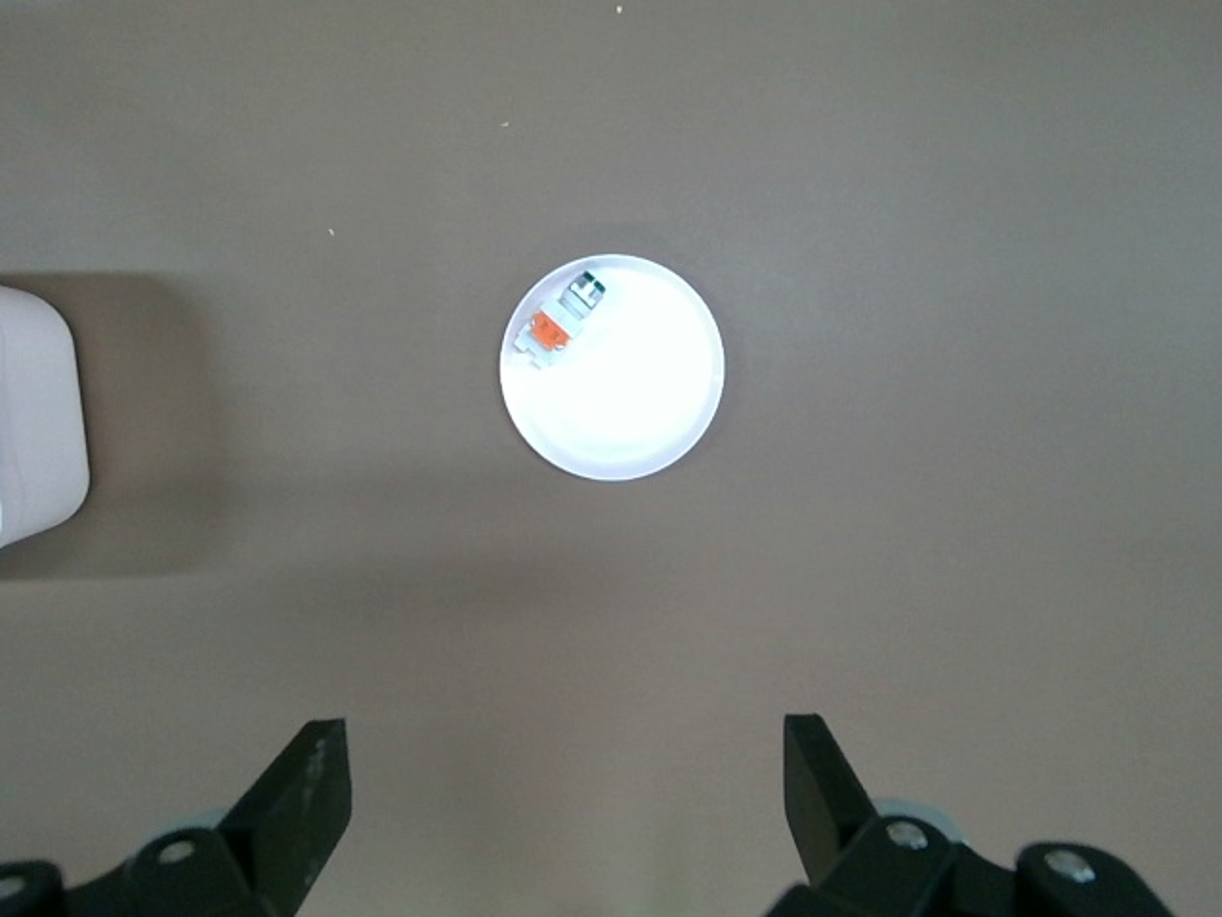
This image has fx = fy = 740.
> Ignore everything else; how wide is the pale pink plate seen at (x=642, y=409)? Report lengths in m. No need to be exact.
0.19 metres.
